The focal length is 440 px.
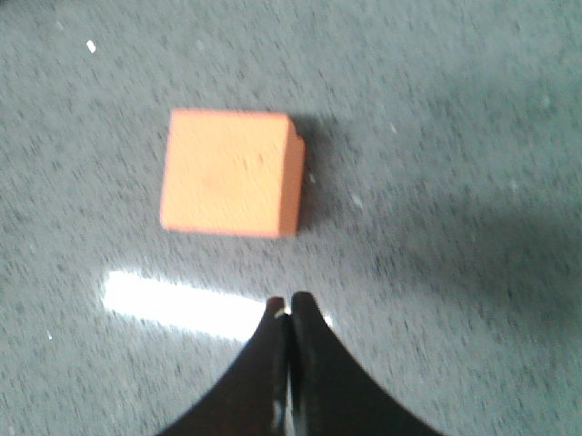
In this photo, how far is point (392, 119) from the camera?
25.8 cm

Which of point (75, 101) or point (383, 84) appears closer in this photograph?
point (383, 84)

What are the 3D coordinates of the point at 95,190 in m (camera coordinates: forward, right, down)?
(0.279, -0.124, -0.011)

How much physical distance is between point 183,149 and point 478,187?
16.0cm

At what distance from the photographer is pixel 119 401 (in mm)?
266

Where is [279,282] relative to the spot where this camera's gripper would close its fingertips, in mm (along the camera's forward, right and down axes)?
(142, -9, 12)

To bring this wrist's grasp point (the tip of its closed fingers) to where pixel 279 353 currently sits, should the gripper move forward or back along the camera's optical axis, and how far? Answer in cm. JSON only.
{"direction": "back", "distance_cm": 3.2}

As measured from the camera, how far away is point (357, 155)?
0.850 ft

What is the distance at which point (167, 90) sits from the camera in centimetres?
27.8

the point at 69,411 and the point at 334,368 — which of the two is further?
the point at 69,411

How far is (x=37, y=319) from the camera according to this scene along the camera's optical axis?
10.96 inches

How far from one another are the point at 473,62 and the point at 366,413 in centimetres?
23.8

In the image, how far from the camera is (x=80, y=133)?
0.284 metres

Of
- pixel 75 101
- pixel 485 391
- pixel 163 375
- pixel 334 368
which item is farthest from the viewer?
pixel 75 101

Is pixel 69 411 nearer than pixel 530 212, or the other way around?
pixel 530 212

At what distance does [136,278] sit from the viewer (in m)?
0.272

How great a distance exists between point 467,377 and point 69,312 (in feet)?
0.772

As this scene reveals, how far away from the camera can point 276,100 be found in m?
0.269

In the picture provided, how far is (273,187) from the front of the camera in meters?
0.202

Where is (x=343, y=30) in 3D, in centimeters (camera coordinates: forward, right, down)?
(26.7, 2.9, -10.6)

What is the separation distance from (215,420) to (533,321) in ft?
0.735

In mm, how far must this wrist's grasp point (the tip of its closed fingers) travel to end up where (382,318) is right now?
144

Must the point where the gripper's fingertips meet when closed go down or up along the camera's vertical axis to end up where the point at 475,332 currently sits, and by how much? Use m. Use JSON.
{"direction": "down", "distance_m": 0.035}

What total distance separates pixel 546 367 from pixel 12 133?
347 millimetres

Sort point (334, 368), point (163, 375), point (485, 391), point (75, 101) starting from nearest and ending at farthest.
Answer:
point (334, 368), point (485, 391), point (163, 375), point (75, 101)

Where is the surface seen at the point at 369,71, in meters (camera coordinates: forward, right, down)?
(0.262, 0.044, -0.081)

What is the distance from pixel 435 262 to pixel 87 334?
210 mm
